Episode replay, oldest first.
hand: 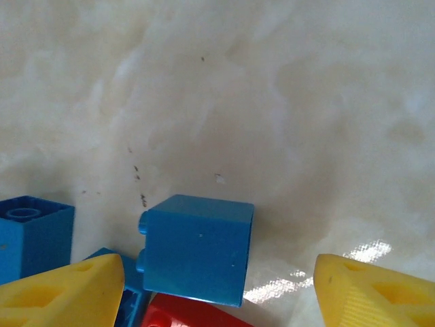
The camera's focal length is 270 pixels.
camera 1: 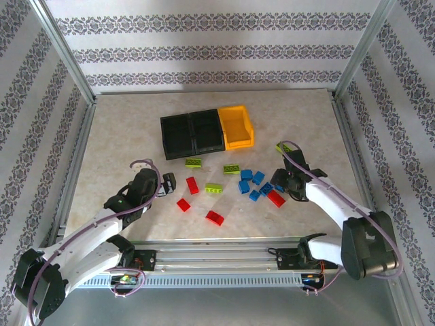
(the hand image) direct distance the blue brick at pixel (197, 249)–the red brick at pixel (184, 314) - 1.8 inches
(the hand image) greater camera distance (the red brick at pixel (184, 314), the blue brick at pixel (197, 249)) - the red brick
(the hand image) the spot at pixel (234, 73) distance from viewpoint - 4.7 inches
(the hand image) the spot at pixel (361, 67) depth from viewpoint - 4.4 inches
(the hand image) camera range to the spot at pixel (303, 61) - 4.5 inches
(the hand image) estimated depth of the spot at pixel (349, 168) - 4.5 inches
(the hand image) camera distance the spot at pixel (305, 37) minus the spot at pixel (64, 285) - 1.8 inches
